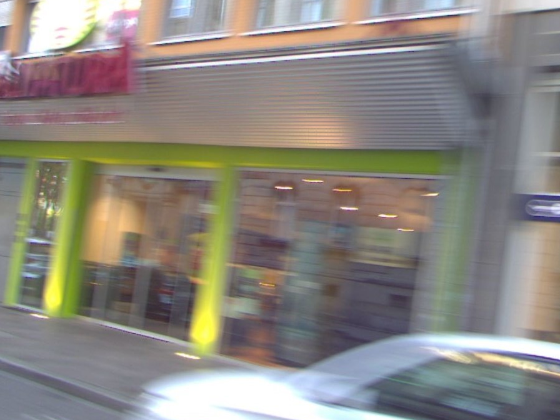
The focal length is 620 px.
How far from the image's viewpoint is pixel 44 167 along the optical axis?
13.1 metres

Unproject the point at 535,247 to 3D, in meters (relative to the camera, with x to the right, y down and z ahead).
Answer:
(3.32, 0.46, 7.75)

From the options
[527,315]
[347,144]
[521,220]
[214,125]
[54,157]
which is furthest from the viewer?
[54,157]

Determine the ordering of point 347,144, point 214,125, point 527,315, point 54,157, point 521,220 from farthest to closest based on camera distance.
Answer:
point 54,157 > point 214,125 > point 347,144 > point 527,315 > point 521,220

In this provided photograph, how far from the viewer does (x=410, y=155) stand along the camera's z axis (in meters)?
8.07

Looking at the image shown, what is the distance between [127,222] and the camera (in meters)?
14.9

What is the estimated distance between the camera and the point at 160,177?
11.2 metres

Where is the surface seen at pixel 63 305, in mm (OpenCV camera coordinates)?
(-4079, 1762, 11951)

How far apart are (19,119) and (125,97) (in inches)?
97.4

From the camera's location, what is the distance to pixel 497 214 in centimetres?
722

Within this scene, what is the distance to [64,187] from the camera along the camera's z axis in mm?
12196

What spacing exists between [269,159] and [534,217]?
158 inches

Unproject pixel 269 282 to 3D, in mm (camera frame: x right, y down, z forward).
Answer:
(-297, 2195, 19358)

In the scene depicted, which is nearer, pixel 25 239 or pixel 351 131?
pixel 351 131

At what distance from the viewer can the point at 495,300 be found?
708 cm

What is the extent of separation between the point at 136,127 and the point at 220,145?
5.05ft

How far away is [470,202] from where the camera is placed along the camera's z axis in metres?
7.33

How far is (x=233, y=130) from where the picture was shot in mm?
9206

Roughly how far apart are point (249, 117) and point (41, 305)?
7068 mm

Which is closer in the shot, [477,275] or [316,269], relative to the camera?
[477,275]

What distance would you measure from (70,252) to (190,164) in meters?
3.31

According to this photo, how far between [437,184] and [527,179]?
122 centimetres

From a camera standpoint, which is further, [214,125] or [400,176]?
[214,125]
